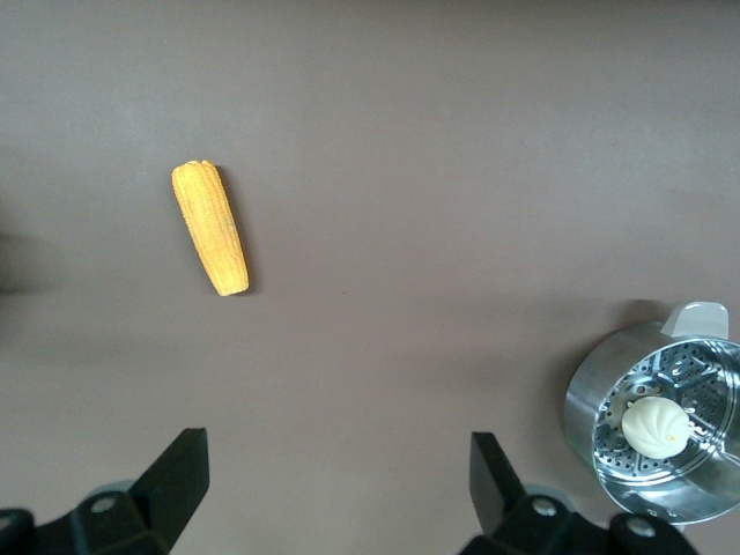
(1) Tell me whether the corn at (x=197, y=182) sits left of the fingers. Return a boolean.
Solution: True
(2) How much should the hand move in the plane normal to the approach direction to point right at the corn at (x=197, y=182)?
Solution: Left: 17.8 centimeters / up: 12.7 centimeters
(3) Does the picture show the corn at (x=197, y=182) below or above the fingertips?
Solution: Above
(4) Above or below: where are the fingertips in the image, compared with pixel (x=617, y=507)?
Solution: Above
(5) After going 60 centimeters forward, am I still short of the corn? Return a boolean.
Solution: False
